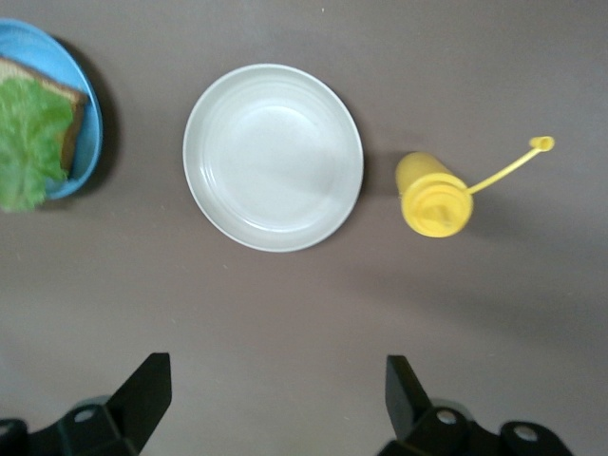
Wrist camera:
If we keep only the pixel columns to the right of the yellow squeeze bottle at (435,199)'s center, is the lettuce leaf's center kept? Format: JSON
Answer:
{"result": "no"}
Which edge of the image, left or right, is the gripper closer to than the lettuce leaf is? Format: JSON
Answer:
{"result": "right"}
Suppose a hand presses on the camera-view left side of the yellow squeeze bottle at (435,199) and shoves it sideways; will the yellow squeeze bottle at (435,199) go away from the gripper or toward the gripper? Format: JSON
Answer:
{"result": "away from the gripper"}
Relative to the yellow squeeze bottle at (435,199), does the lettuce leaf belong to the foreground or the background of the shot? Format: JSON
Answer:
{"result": "the background"}
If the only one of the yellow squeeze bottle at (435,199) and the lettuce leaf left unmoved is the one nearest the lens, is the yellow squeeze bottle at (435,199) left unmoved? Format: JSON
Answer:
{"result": "yes"}
